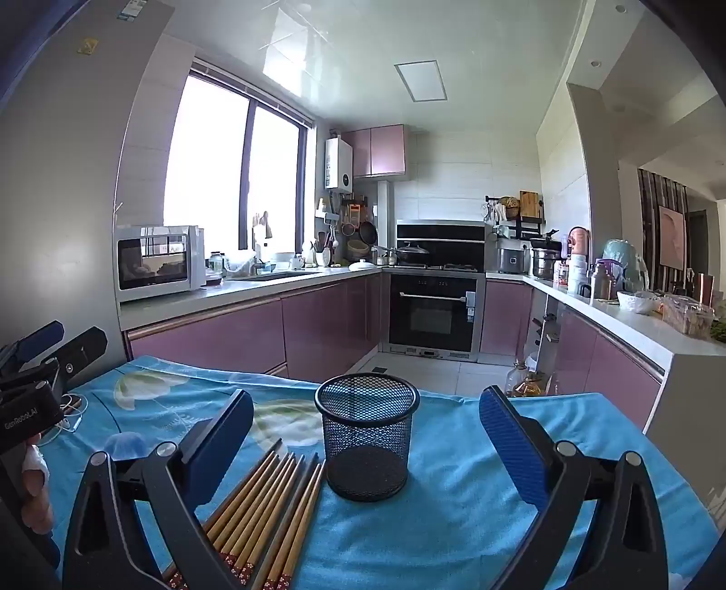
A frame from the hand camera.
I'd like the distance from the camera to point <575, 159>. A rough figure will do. Looks like 4 feet.
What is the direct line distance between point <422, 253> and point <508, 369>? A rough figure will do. 4 feet
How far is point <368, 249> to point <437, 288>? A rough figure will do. I'd say 3 feet.
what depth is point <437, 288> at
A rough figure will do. I'd say 8 feet.
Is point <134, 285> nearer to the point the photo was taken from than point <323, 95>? Yes.
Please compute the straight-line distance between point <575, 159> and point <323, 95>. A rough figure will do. About 7 feet.
